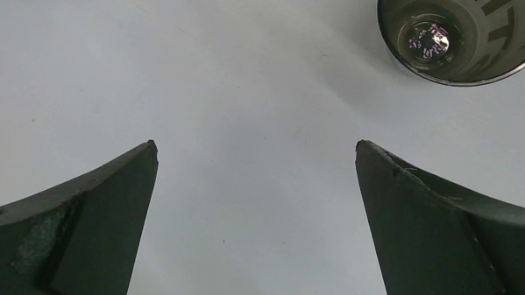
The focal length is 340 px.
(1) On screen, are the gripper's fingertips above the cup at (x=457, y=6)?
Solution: no
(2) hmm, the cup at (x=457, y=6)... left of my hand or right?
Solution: right
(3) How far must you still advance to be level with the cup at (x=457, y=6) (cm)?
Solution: approximately 13.6 cm
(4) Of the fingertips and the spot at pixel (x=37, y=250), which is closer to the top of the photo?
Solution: the fingertips
